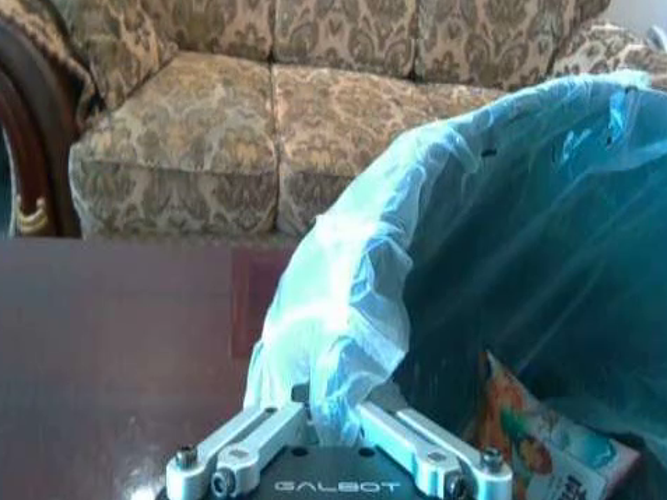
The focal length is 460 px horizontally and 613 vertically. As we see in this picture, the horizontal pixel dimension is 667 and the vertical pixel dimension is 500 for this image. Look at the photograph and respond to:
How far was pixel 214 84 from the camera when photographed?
134.7 centimetres

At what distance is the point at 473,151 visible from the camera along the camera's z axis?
0.732ft

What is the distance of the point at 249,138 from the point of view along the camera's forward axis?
1.188 meters

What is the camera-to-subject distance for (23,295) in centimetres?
63.0

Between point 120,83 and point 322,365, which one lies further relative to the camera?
point 120,83

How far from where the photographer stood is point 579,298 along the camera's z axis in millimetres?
294

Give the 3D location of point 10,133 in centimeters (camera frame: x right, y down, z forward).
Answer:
(-77.9, -21.1, 103.1)

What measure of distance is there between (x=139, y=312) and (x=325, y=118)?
80.4 centimetres

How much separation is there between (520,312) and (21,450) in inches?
20.41

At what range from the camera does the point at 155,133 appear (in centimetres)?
111.4

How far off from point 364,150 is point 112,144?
646 millimetres

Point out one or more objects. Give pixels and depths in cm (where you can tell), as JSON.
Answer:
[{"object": "trash bin", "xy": [518, 268], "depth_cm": 27.9}, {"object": "patterned beige sofa", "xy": [308, 60], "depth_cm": 160.6}, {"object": "red-and-white snack wrapper", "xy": [546, 464]}, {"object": "desk", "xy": [30, 366], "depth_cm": 55.2}]

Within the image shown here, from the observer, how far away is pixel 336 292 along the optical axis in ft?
0.628

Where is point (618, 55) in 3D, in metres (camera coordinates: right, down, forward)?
(0.968, -0.500, 1.616)

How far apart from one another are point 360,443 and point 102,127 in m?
1.143

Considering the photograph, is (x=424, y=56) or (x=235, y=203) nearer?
(x=235, y=203)

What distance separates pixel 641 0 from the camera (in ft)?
6.986

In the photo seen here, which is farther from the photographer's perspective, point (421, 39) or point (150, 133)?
point (421, 39)
